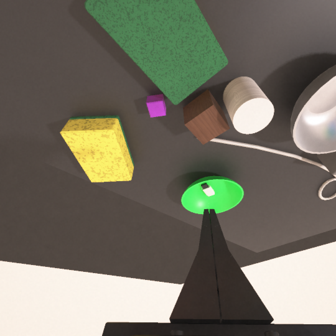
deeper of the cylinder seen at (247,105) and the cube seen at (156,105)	cube
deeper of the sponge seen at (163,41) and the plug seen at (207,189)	plug
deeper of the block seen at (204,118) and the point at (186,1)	block seen at (204,118)
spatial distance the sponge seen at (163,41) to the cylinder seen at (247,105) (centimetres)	10.1
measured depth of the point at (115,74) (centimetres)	21.3
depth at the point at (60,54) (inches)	8.0
